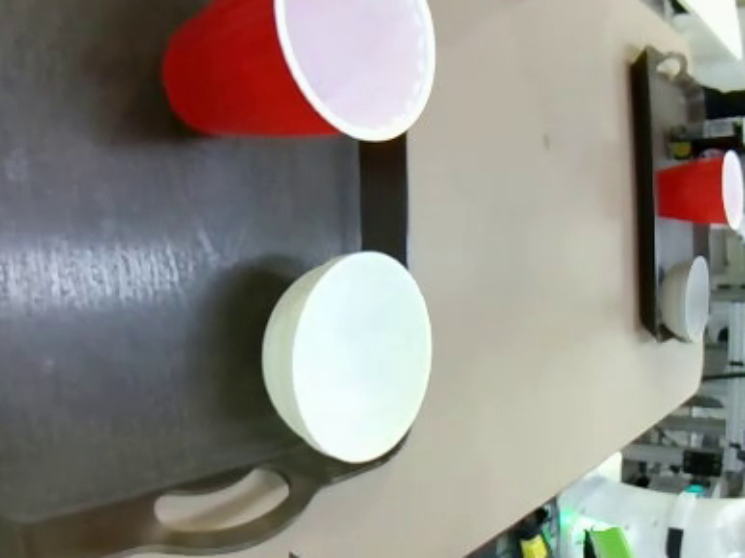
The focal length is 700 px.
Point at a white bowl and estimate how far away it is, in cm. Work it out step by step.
Location: (349, 358)
Edges: (347, 254), (347, 462)
Size in the image = 462 - 254 = 208 px
Actual size ≈ 11.2 cm
Distance from the camera = focal length · actual size / size in the image = 700 · 11.2 / 208 = 37.7 cm
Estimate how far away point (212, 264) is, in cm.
38.1
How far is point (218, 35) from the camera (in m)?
0.283
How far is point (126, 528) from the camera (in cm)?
32.3
